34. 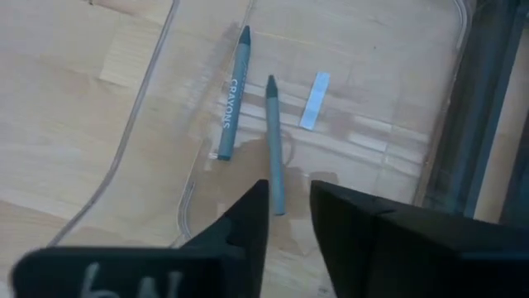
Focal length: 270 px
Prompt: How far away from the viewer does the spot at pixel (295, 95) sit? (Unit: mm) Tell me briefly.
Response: I'd estimate 178 mm.

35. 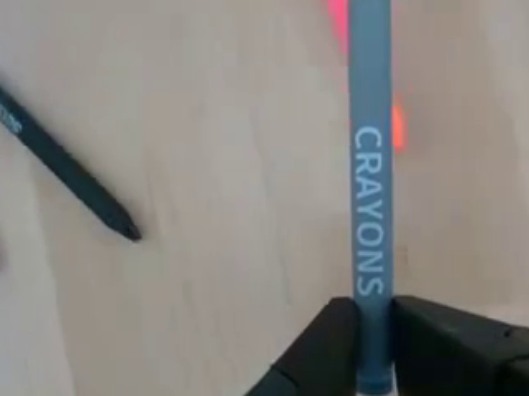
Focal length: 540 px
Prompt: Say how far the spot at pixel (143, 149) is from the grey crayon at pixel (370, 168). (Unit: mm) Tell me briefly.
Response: roughly 143 mm

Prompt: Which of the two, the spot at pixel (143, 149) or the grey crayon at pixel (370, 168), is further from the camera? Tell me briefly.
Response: That's the spot at pixel (143, 149).

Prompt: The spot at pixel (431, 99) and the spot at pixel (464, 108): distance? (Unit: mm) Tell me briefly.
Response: Looks like 13 mm.

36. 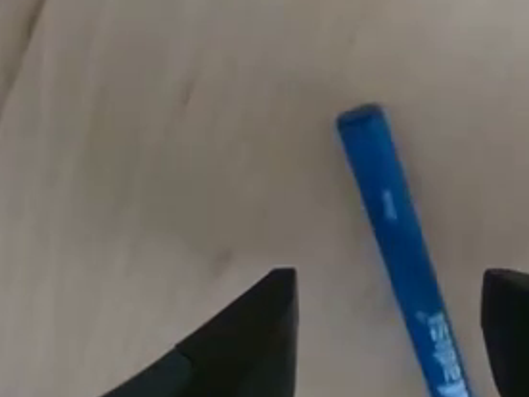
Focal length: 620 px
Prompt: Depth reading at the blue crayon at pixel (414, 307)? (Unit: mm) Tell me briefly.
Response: The camera is 111 mm from the blue crayon at pixel (414, 307).

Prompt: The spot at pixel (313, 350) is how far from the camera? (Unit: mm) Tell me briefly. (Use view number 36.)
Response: It's 119 mm away.

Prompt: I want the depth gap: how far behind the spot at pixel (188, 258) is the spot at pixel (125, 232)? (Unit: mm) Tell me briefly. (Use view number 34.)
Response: About 139 mm further away.

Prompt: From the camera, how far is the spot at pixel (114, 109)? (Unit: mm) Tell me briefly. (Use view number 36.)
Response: I'd say 107 mm.

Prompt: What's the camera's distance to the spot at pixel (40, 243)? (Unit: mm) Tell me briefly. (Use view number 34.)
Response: That's 172 mm.

